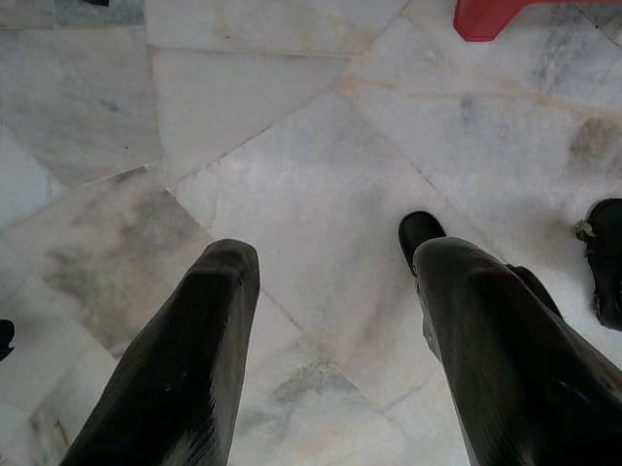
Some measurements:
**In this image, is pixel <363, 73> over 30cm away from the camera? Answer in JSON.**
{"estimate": true}

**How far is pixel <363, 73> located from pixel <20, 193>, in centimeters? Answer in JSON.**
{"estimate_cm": 66.9}

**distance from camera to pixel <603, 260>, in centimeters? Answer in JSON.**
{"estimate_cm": 60.0}

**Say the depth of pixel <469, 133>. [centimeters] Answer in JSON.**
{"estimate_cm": 62.6}

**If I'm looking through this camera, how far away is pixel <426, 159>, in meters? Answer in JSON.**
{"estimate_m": 0.637}

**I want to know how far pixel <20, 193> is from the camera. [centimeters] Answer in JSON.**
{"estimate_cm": 74.0}

